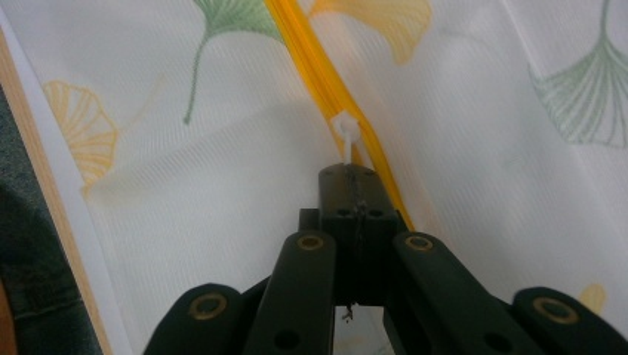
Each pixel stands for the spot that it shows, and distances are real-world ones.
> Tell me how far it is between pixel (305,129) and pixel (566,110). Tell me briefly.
Straight-line distance, pixel (305,129) to pixel (566,110): 0.111 m.
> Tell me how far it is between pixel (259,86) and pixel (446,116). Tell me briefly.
Straight-line distance, pixel (259,86) to pixel (446,116): 0.080 m.
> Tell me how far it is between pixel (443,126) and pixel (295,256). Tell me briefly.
Straight-line distance, pixel (443,126) to pixel (295,256): 0.095 m.
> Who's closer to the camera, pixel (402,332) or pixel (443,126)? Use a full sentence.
In the comparison between pixel (402,332) and pixel (443,126), the closer to the camera is pixel (402,332).
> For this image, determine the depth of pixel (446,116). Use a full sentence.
The distance between the lens and pixel (446,116) is 0.134 m.
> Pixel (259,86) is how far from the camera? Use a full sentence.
From where the picture was taken, pixel (259,86) is about 0.139 m away.
